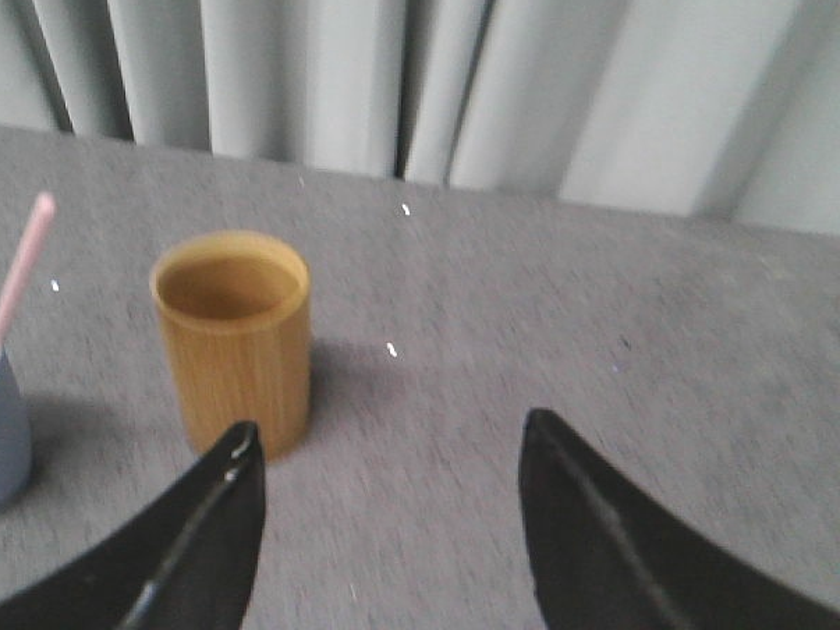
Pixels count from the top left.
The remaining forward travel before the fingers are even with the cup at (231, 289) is 10.9 inches.
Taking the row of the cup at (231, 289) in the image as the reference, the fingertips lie below it.
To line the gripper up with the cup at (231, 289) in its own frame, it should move 3.9 inches to the left and 3.0 inches down.
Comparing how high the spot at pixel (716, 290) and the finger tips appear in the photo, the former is higher.
